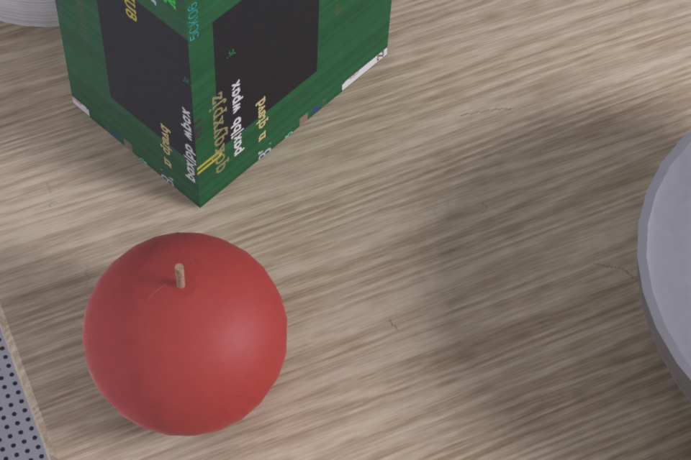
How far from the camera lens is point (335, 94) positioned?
0.570m

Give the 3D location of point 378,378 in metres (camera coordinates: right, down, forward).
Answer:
(0.011, 0.049, 0.508)

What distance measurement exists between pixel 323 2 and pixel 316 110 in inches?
2.28

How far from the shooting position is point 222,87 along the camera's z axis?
501 mm

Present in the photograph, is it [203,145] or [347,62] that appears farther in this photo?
[347,62]

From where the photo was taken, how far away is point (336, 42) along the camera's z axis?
0.545 metres

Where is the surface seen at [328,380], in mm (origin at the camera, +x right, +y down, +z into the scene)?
(-6, 50, 507)

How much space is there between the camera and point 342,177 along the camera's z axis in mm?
552

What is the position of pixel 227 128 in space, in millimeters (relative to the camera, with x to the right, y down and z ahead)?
(-40, -35, 521)

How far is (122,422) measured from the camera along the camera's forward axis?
49.6 centimetres

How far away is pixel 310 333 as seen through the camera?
0.516 metres

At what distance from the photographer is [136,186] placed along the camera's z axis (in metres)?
0.547

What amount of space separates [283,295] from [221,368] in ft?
0.246

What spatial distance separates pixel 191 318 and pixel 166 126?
0.091m

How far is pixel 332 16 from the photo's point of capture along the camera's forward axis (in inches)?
20.87

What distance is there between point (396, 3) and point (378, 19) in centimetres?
4.2

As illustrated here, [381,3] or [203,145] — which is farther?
[381,3]

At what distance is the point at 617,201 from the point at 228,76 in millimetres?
151

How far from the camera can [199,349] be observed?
17.73 inches

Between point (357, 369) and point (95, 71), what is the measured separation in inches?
5.44
